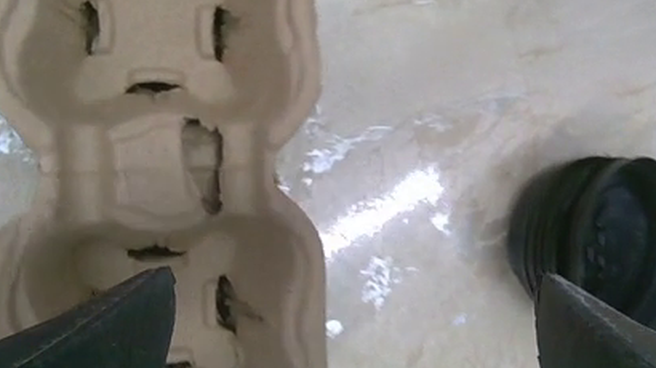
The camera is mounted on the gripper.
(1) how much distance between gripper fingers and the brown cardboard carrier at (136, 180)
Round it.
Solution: The brown cardboard carrier at (136, 180) is 0.08 m away.
